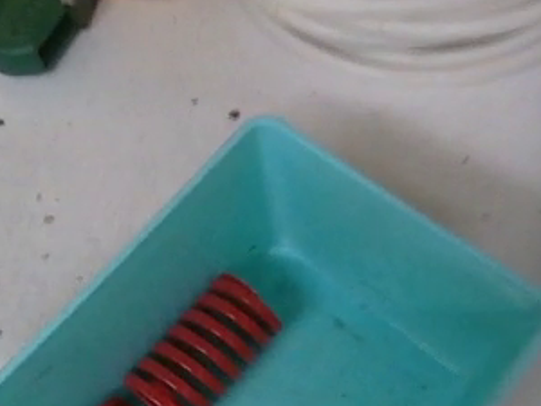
**Question:** Find the distance between the teal bin near (493,287) and the camera. In centimeters, please.
**Answer:** 19.7 centimeters.

**Question:** Depth of point (406,394) from the viewer in centimeters?
**Answer:** 24.2 centimeters.

**Question:** Where along the depth axis is point (302,100), counting from the camera in centimeters?
**Answer:** 31.1 centimeters.

**Question:** If I'm looking through this camera, how far away is point (437,165) in centimeters?
**Answer:** 29.0 centimeters.

**Question:** hey which is further back, point (130,147) or point (473,390)
**Answer:** Point (130,147).

**Question:** From where this photo was taken, how far away is point (329,369) in centimeters?
**Answer:** 24.8 centimeters.

**Question:** Check: point (91,215) nearer than 10 centimeters to camera? Write 1 for yes and 0 for no.
**Answer:** 0

